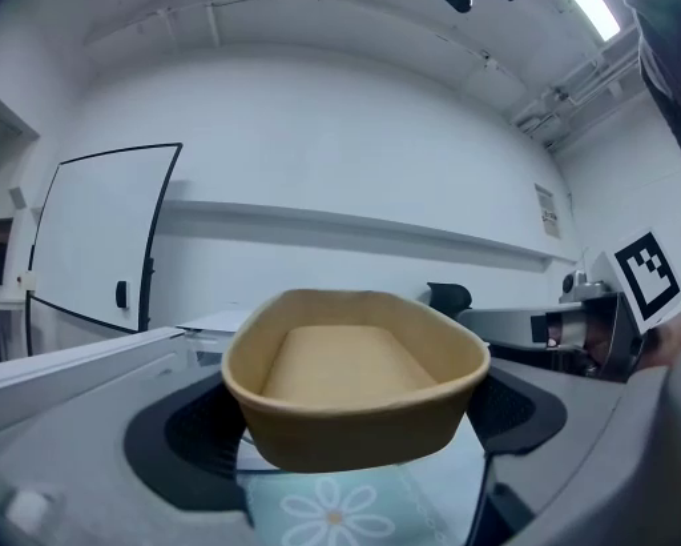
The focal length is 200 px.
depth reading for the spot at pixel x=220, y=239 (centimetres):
105.8
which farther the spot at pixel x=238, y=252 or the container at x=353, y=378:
spot at pixel x=238, y=252
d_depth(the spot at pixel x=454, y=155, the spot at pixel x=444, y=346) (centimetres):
112.5
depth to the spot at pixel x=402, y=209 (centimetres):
111.0
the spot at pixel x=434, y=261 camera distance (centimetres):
125.7
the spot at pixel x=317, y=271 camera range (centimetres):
112.8
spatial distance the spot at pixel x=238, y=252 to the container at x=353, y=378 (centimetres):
110.7
